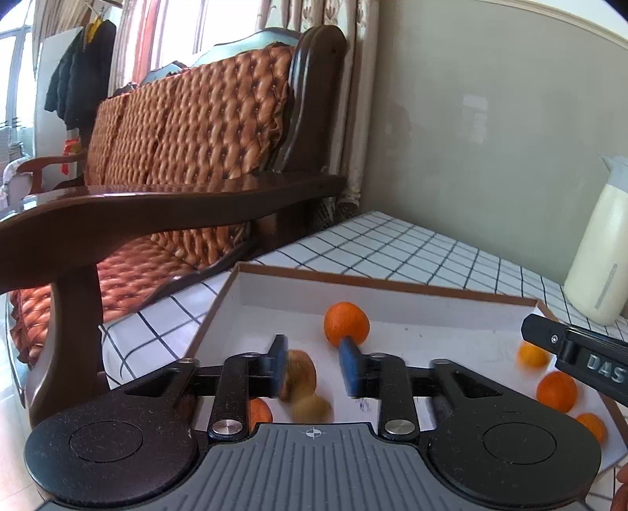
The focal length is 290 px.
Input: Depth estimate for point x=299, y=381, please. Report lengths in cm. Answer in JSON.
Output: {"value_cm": 18.0}
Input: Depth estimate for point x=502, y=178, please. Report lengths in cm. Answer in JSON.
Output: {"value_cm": 46.7}
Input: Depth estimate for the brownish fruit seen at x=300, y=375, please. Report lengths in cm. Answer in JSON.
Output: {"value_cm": 18.1}
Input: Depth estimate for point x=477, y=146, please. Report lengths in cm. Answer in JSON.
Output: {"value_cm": 47.7}
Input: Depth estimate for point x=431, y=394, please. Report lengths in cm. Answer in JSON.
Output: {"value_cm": 8.5}
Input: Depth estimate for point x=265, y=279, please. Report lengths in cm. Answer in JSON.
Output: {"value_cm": 26.0}
